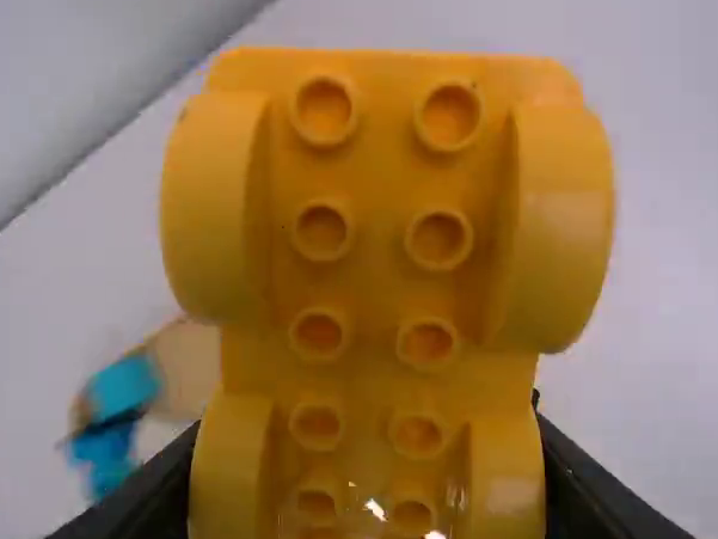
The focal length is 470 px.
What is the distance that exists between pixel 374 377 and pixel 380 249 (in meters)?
0.02

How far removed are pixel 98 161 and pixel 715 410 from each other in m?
0.46

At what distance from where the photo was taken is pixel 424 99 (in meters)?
0.06

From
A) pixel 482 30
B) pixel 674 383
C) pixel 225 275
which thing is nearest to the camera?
pixel 225 275

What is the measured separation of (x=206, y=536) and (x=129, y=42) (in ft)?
1.27

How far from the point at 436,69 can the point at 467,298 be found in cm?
3.2

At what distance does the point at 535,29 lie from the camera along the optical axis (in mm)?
298

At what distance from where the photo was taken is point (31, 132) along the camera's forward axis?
373 mm

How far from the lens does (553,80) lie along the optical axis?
0.208ft

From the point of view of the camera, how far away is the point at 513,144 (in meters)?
0.06

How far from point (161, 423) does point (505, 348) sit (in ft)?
1.11

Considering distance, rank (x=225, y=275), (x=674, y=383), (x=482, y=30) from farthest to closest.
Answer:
(x=482, y=30), (x=674, y=383), (x=225, y=275)

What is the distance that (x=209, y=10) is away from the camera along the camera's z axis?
371mm

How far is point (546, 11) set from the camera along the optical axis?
29.7cm

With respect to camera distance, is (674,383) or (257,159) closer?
(257,159)

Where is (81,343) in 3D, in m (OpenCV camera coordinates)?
(-0.222, 0.059, 0.374)

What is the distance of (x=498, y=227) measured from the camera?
0.06 meters

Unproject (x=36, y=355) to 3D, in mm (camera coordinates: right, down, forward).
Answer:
(-267, 71, 385)

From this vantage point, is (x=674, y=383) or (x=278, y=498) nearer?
(x=278, y=498)

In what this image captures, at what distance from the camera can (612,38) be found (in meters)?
0.28

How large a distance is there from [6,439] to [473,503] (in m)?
0.46

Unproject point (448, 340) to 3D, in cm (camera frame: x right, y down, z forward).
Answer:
(1.3, 1.1, 7.0)

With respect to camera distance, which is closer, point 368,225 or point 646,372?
point 368,225
